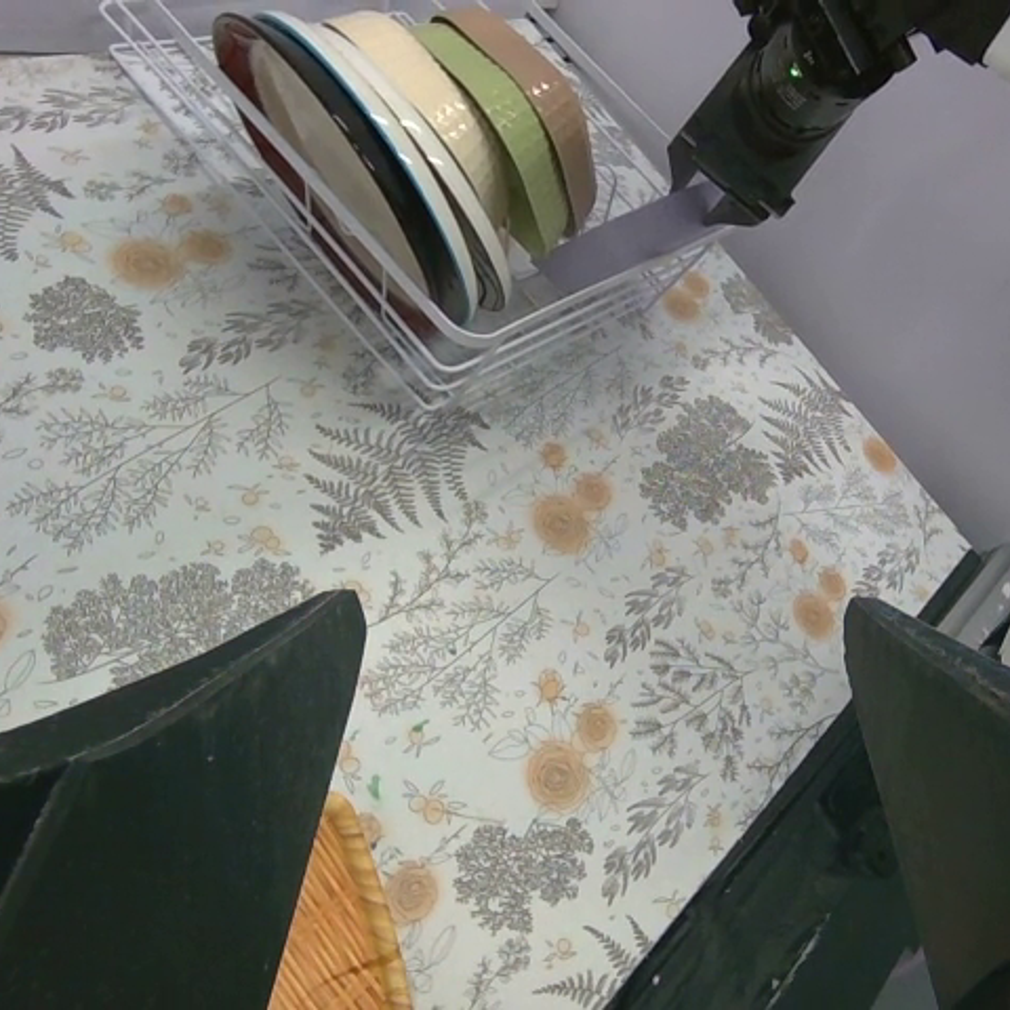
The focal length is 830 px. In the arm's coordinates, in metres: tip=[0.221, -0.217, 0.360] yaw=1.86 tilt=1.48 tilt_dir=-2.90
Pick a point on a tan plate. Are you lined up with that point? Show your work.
Tan plate: at (552, 95)
Spot straight below the gripper: (278, 892)
Gap right in the image ≈ 0.031 m
Gap up in the image ≈ 0.404 m
Image right, in the arm's axes = (cos(yaw), sin(yaw)) = (cos(1.86), sin(1.86)) = (-0.285, 0.958)
Image up, in the arm's axes = (-sin(yaw), cos(yaw)) = (-0.958, -0.285)
Move = gap right × image right + gap up × image up = 0.031 × (-0.285, 0.958) + 0.404 × (-0.958, -0.285) = (-0.396, -0.085) m
New position = tip + move = (0.221, -0.217) + (-0.396, -0.085) = (-0.175, -0.302) m
Length of the move = √((-0.396)² + (-0.085)²) = 0.405 m
Lined up (within 0.02 m)? 0.405 ≥ 0.02, so no
